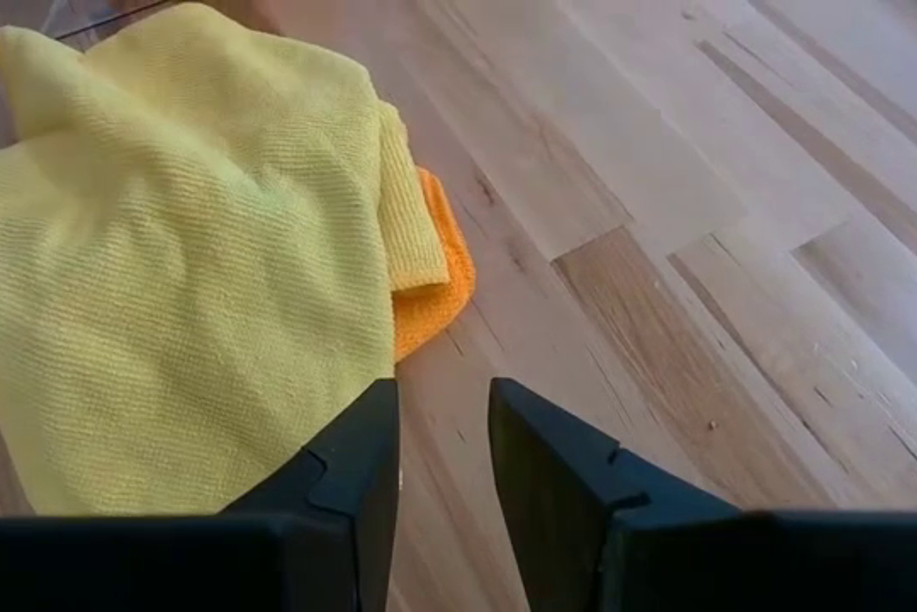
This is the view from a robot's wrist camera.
Question: Across the image, toward the orange towel at (428, 306), which way does the yellow towel at (168, 262) need to go? Left or right?
Answer: right

Question: do the fingertips overshoot the yellow towel at (168, 262) when the gripper goes 0.2 m forward?
Answer: yes

